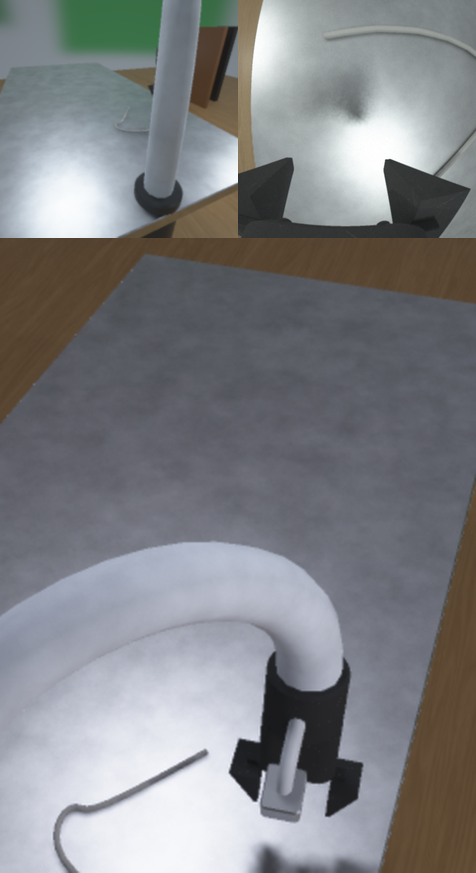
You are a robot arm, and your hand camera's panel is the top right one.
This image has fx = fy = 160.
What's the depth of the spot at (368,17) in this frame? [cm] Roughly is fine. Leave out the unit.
13
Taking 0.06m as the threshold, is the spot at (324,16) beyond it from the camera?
yes
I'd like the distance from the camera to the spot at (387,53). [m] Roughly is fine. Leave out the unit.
0.14
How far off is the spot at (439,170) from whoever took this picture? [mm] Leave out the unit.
173
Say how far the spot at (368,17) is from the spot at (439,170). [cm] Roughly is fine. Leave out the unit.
19
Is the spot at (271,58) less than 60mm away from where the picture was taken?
no
